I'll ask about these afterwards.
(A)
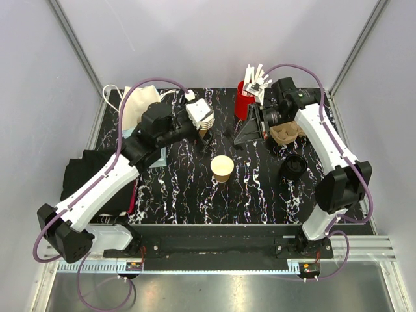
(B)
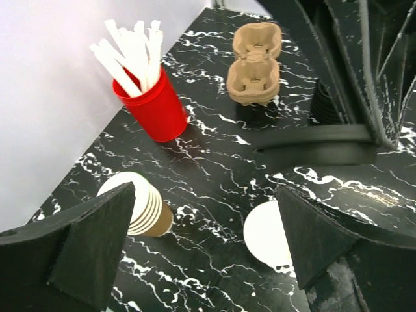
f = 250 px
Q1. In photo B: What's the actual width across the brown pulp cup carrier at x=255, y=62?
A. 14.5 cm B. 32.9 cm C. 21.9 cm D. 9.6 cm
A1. D

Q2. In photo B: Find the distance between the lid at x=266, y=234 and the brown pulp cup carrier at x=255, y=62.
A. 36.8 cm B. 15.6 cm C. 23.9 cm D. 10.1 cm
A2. A

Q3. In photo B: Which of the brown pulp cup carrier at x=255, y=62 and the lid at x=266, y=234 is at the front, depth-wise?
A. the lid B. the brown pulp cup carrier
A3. A

